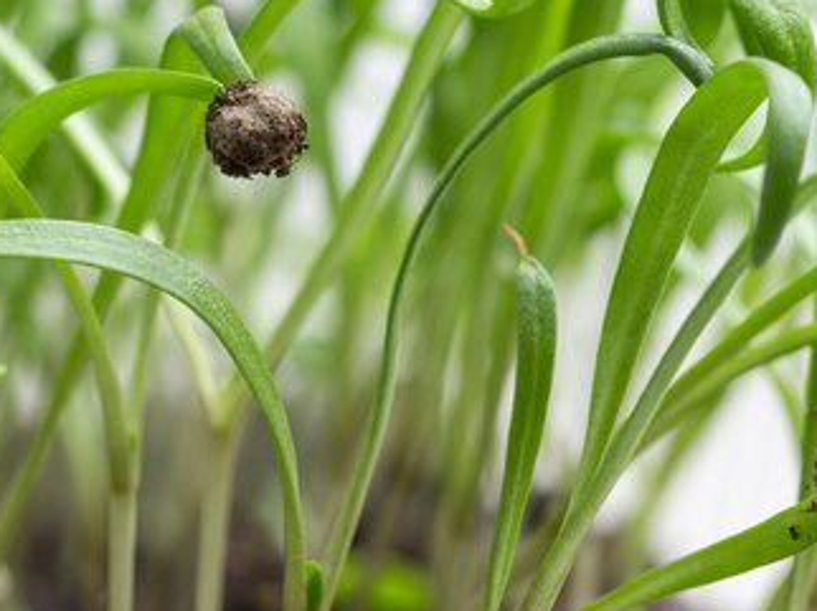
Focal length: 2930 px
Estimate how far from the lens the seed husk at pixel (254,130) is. 0.103 m
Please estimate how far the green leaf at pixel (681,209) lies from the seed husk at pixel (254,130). 0.018 m
